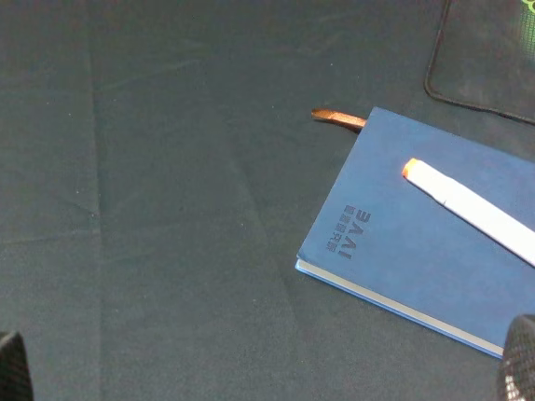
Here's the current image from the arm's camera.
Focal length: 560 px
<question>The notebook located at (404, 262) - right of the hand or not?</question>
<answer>yes</answer>
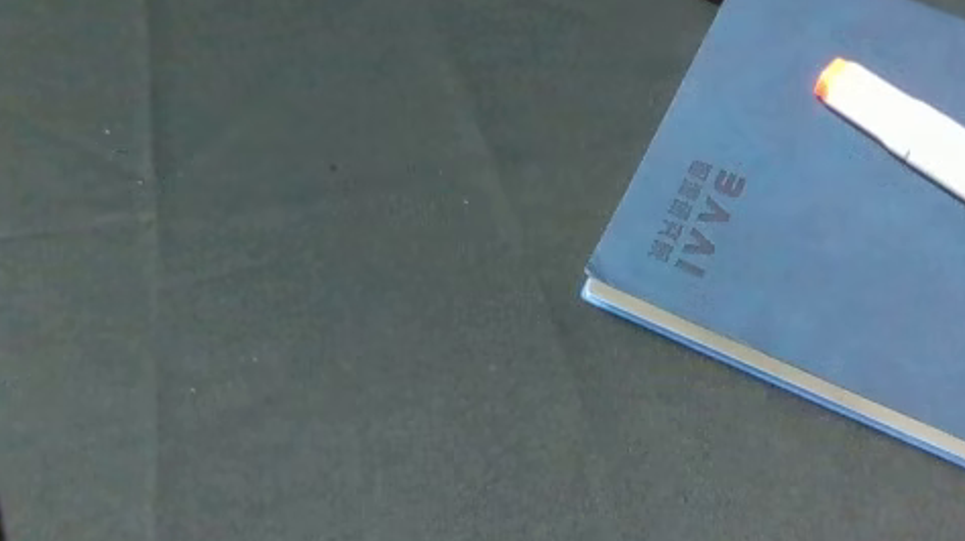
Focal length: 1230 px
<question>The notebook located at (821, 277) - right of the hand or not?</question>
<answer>yes</answer>
